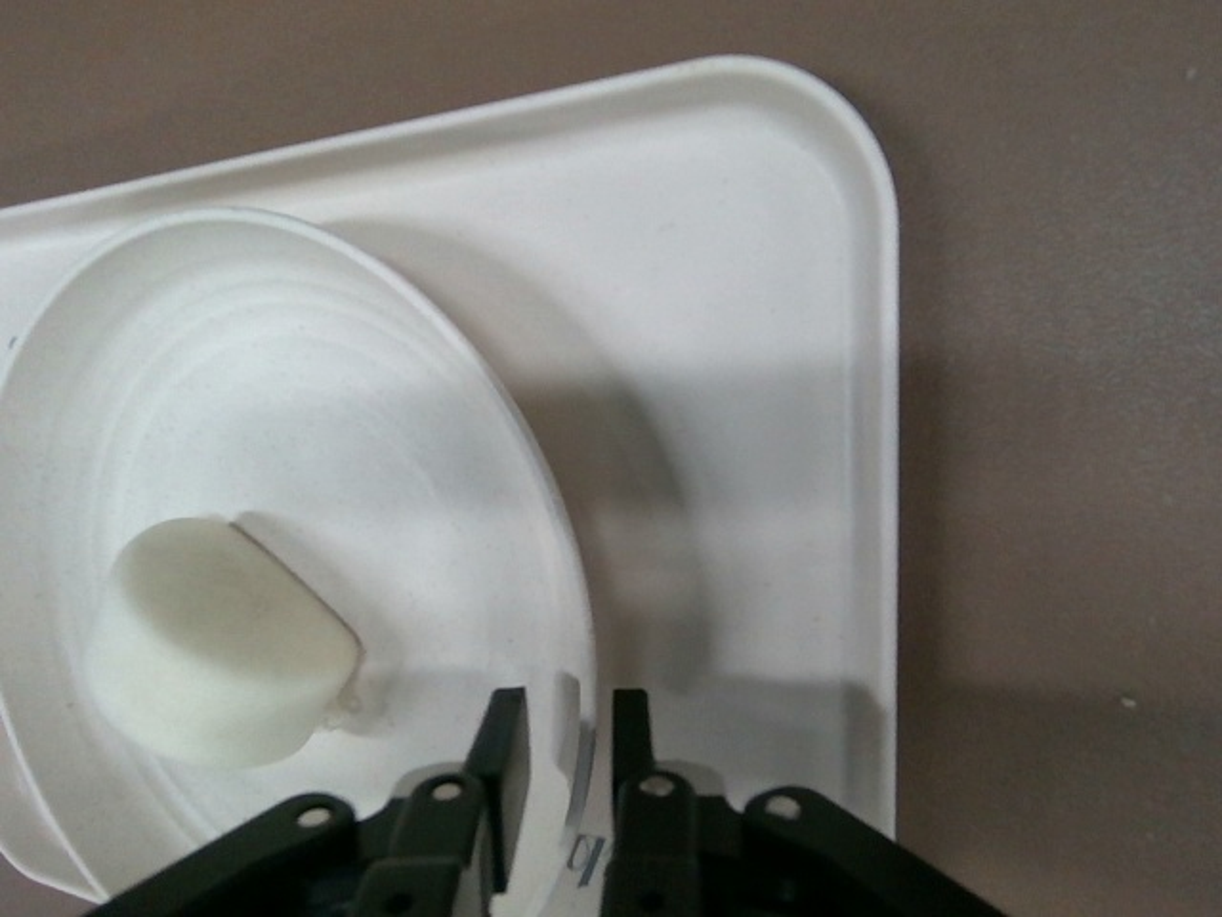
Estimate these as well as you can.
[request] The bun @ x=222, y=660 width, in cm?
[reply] 6 cm.
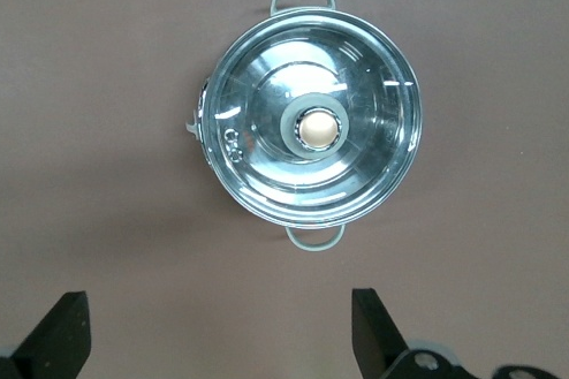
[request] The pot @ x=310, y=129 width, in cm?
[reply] 24 cm.
